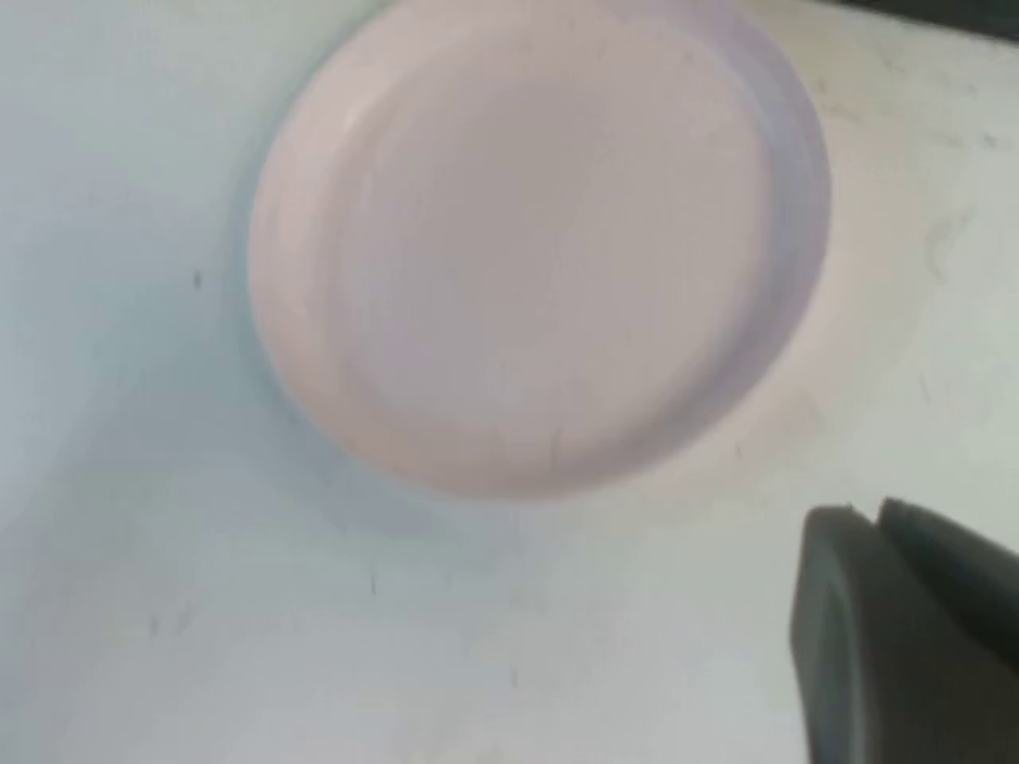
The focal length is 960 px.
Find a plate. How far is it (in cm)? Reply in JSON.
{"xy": [538, 222], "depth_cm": 33.1}
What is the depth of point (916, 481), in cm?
27.7
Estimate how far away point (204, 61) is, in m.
0.392
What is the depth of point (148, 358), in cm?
36.6
